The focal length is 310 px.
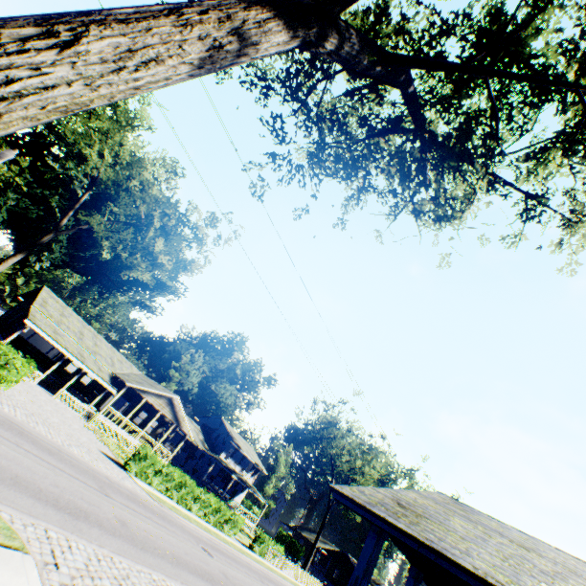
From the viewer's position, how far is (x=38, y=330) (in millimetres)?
25846

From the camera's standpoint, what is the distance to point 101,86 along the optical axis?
1.84m

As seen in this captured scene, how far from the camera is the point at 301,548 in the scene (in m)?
58.9

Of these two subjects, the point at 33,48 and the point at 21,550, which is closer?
the point at 33,48

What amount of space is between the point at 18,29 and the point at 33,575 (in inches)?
381

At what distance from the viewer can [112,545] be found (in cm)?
1048

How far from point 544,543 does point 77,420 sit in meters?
30.6

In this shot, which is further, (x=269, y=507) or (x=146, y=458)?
(x=269, y=507)

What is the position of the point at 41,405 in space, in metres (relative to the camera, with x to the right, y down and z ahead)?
(-17.34, 7.79, 21.35)

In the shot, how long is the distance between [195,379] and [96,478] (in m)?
50.5

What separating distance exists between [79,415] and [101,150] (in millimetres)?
23354

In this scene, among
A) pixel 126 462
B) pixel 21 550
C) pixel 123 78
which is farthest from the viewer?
pixel 126 462

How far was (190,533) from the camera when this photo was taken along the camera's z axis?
64.3ft

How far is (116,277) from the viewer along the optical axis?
64.8 meters

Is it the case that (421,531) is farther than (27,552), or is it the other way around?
(27,552)

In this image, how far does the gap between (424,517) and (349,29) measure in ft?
24.0

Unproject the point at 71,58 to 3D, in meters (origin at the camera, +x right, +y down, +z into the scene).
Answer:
(-1.20, -1.27, 1.68)

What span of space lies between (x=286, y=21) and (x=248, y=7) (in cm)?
44

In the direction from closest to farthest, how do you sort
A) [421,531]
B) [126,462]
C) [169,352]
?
[421,531]
[126,462]
[169,352]

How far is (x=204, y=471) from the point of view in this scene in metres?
46.8

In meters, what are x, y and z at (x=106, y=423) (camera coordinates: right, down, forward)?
(-18.14, 12.77, 30.08)

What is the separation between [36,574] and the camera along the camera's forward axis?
21.6 ft

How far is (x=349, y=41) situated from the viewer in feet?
12.4
